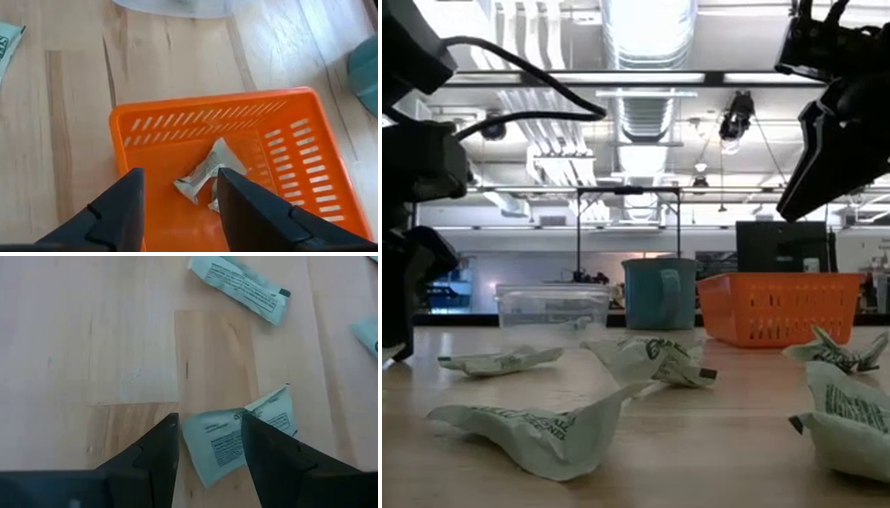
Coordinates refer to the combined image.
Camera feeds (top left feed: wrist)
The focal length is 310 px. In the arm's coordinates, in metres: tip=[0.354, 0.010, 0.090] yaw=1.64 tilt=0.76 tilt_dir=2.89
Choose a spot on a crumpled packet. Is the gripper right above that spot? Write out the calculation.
Crumpled packet: at (209, 173)
Going straight down, the gripper lands at: (130, 212)
Error right in the image ~ 0.055 m
Error up in the image ~ 0.027 m
Image right, in the arm's axes = (cos(yaw), sin(yaw)) = (cos(1.64), sin(1.64)) = (-0.069, 0.998)
Image up, in the arm's axes = (-sin(yaw), cos(yaw)) = (-0.998, -0.069)
Move = error right * image right + error up * image up = 0.055 * (-0.069, 0.998) + 0.027 * (-0.998, -0.069) = (-0.031, 0.053) m
New position = tip + move = (0.354, 0.010) + (-0.031, 0.053) = (0.323, 0.063) m
Length of the move = sqrt((-0.031)**2 + 0.053**2) = 0.061 m
Lined up (within 0.02 m)? 0.061 >= 0.02, so no
